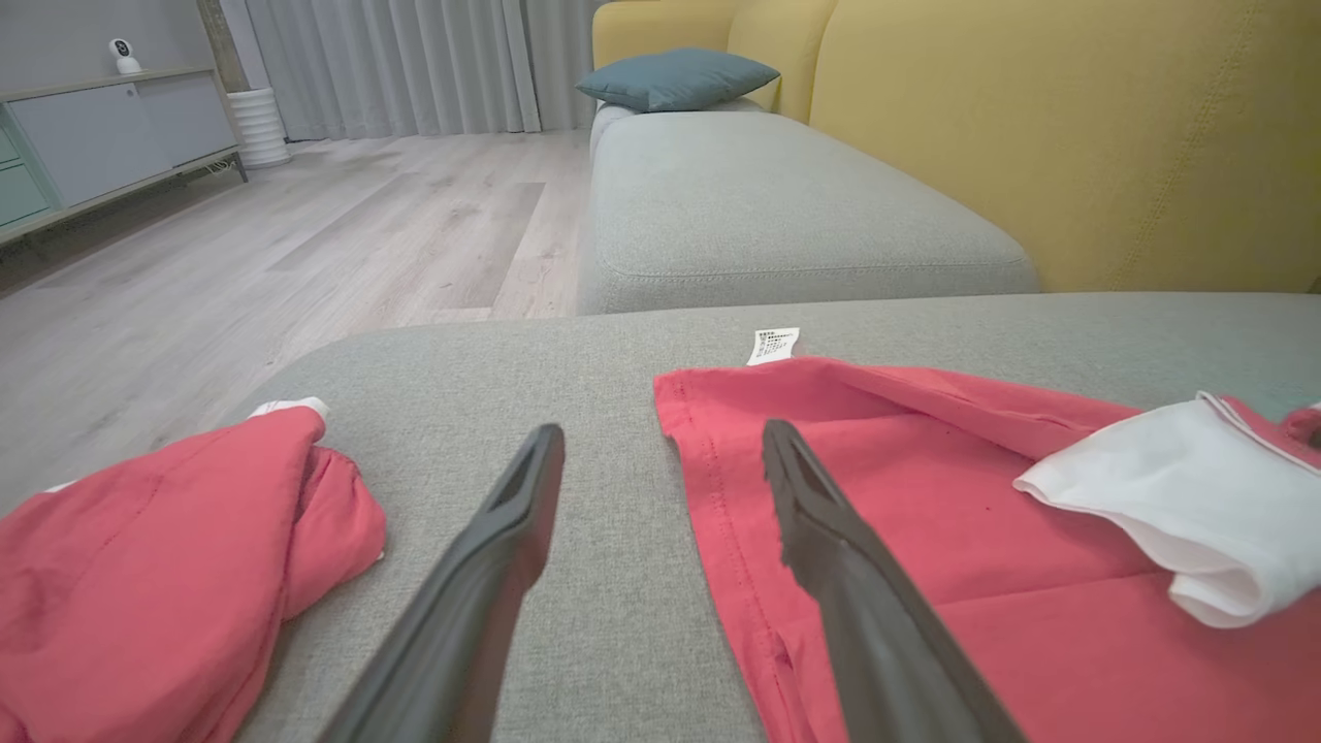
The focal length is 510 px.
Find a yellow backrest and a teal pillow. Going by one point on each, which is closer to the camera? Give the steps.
Yellow backrest: pixel (1084, 124), depth ≈ 57.0 cm
Teal pillow: pixel (676, 76), depth ≈ 146.9 cm
Comparison: 57.0 < 146.9
Answer: yellow backrest
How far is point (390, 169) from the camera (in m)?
2.493
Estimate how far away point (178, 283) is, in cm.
139.2
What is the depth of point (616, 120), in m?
1.419
